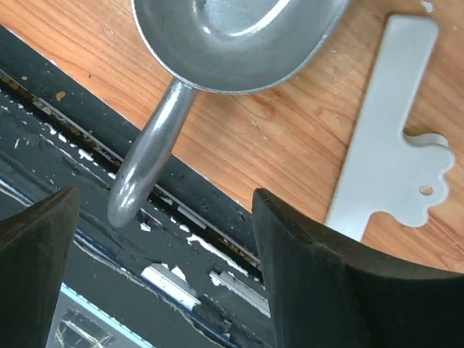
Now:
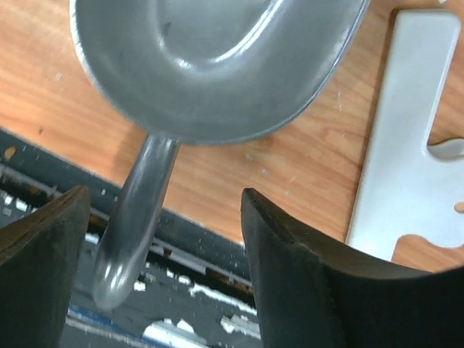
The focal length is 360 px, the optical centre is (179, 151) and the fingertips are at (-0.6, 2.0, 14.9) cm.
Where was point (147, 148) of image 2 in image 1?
[170, 92]
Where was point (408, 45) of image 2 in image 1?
[394, 43]
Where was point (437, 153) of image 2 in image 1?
[411, 140]
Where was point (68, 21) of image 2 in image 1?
out of view
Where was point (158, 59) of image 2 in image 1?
[191, 27]
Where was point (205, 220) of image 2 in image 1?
[211, 175]
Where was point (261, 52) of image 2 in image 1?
[272, 31]
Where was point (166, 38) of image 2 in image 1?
[200, 12]
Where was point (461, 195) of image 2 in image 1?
[426, 179]
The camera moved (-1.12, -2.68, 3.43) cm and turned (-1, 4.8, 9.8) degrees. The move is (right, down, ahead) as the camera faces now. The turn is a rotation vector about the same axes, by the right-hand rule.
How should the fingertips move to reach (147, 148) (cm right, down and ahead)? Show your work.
Match in image 1: (170, 92)
Lens distortion: small
With the camera's turn undone = (170, 92) rotated by (1, -4.8, -9.8) degrees = (129, 90)
Parallax in y = 90 - 148 = -58 px
Pixels from centre = 90 - 151 = -61 px
Depth = (focal length × move down - pixels from centre × move ahead) / parallax = (360 × (-2.68) - (-61) × 3.43) / (-58) = (-964.8 - (-209.23)) / (-58) = -755.57 / (-58) = 13.0 cm
Right of the camera = (x - centre x) × depth / focal length = (147 - 179) × 13.0 / 360 = -1.2 cm
Down from the camera = (y - centre y) × depth / focal length = (148 - 151) × 13.0 / 360 = -0.1 cm
From the fingertips = (right, down, depth) - fingertips = (-1.2, -0.1, 13.0) - (-0.6, 2.0, 14.9) = (-0.6, -2.1, -1.9) cm
Between the fingers? no
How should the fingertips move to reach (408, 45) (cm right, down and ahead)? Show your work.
Match in image 1: (394, 43)
Lens distortion: small
With the camera's turn undone = (394, 43) rotated by (1, -4.8, -9.8) degrees = (335, 10)
Parallax in x = 335 - 408 = -73 px
Pixels from centre = 335 - 179 = 156 px
Depth = (focal length × move right - pixels from centre × move ahead) / parallax = (360 × (-1.12) - 156 × 3.43) / (-73) = (-403.2 - 535.08) / (-73) = -938.28 / (-73) = 12.9 cm
Right of the camera ≈ 8.4 cm
Down from the camera ≈ -3.8 cm
From the fingertips = (right, down, depth) - fingertips = (8.4, -3.8, 12.9) - (-0.6, 2.0, 14.9) = (9.0, -5.8, -2.0) cm
Between the fingers? no
